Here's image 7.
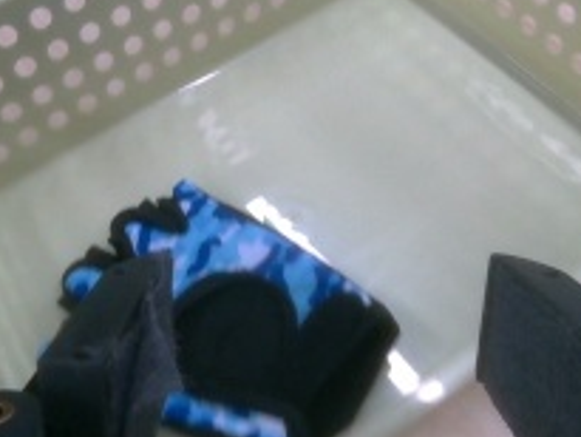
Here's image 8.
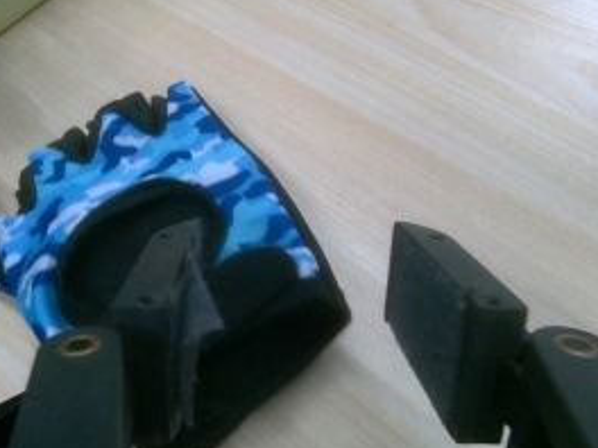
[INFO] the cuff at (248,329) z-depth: 137 mm
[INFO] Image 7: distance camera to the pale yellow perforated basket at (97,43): 269 mm
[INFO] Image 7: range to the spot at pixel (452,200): 263 mm
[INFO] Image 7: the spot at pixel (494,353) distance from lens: 99 mm
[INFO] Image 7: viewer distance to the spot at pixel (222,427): 190 mm
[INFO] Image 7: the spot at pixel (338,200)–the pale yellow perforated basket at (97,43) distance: 124 mm
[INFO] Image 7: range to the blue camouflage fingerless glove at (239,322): 218 mm
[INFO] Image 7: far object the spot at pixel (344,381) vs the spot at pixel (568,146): The spot at pixel (568,146)
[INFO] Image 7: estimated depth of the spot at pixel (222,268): 228 mm
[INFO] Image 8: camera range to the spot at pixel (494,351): 73 mm
